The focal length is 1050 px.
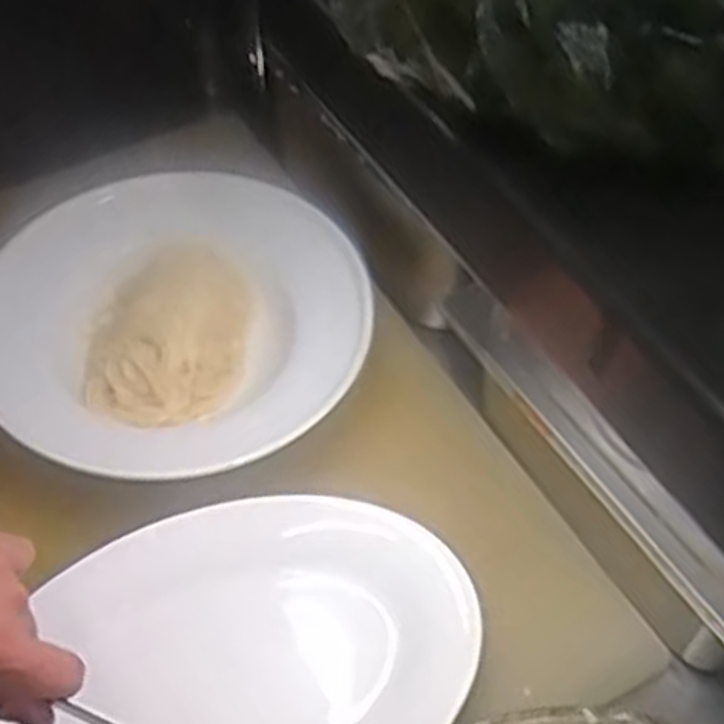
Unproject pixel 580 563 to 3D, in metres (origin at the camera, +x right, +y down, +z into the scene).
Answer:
(0.129, 0.120, 0.629)

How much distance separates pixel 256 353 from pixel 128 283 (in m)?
0.103

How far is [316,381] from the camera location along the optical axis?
25.06 inches

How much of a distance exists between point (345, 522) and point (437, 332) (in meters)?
0.202

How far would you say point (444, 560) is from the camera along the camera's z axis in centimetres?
56.8

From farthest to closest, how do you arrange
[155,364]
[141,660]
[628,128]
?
[155,364] → [141,660] → [628,128]

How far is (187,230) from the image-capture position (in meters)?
0.707

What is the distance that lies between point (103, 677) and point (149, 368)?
0.189m

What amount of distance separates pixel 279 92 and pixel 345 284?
6.41 inches

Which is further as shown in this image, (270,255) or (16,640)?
(270,255)

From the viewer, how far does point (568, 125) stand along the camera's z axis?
23.2cm

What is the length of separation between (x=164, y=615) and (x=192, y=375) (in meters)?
0.157

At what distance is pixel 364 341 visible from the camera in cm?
64.3

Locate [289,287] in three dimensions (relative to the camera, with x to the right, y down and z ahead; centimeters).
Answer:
(-4.7, -4.8, 67.6)

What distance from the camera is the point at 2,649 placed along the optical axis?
15.53 inches

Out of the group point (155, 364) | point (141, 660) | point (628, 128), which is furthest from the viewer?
point (155, 364)

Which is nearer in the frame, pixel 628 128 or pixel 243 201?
pixel 628 128

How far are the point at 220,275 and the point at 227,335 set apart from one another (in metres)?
0.041

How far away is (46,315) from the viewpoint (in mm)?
668

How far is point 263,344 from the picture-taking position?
669 millimetres

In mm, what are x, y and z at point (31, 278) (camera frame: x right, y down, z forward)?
(-217, -55, 676)

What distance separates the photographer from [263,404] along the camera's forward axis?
638mm

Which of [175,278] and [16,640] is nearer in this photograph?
[16,640]
